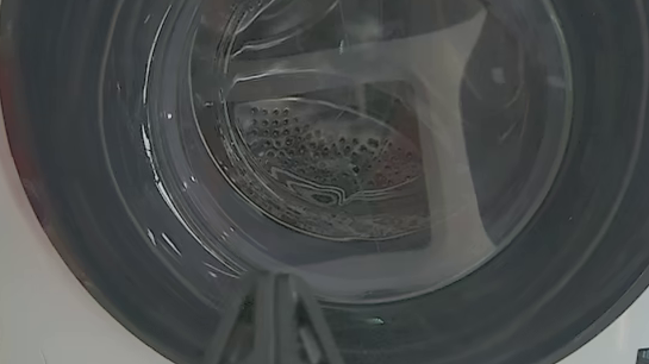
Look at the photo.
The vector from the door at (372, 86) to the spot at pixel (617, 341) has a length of 28.5 centimeters.
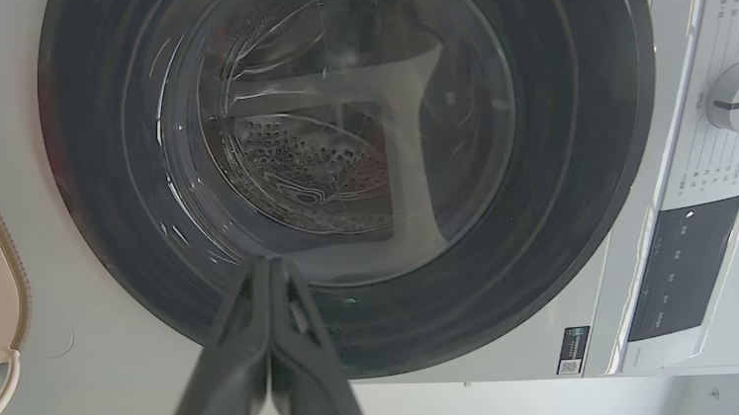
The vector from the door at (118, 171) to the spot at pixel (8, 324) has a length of 19.4 centimeters.
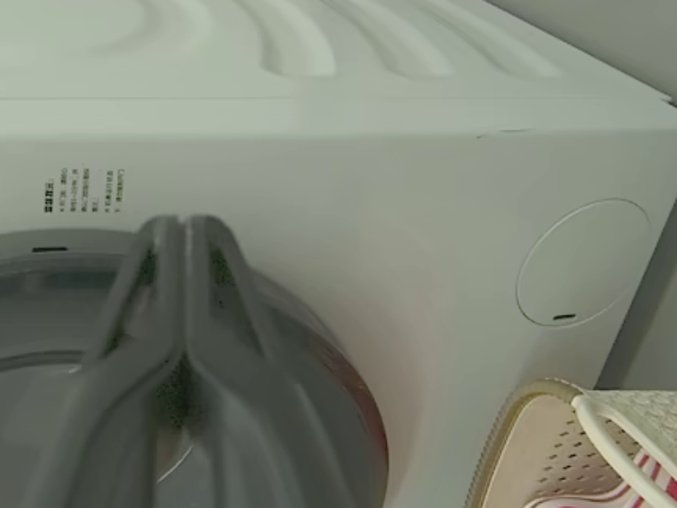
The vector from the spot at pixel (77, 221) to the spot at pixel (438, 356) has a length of 26.1 centimeters.
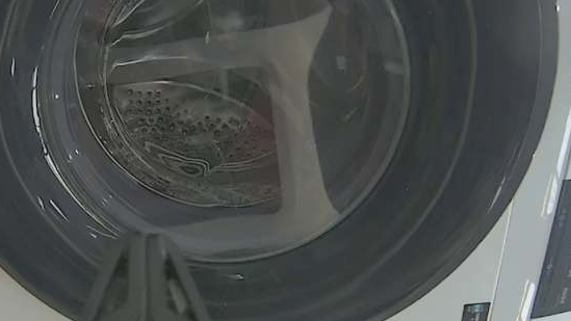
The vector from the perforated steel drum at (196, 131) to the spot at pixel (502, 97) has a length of 22.9 centimeters.
